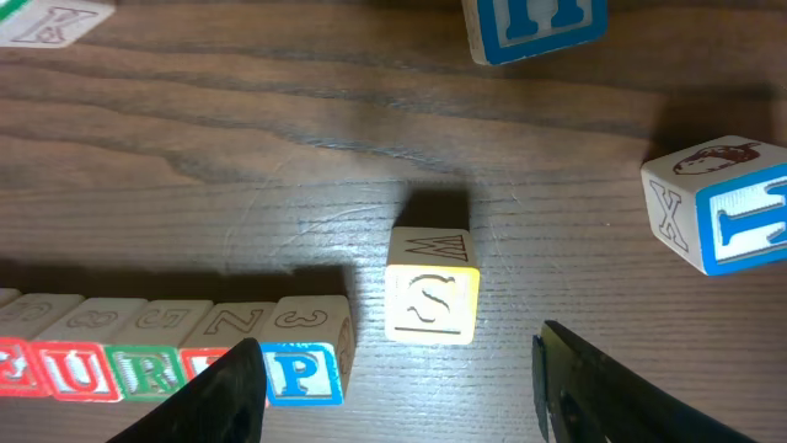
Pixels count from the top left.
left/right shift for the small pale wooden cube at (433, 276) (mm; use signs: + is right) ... +14
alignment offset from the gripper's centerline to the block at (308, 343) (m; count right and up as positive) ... (-0.029, -0.028)
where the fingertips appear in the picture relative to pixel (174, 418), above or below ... above
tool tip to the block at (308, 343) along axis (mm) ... 38
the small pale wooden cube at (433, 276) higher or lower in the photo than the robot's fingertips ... higher
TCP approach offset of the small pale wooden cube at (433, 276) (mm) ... 37
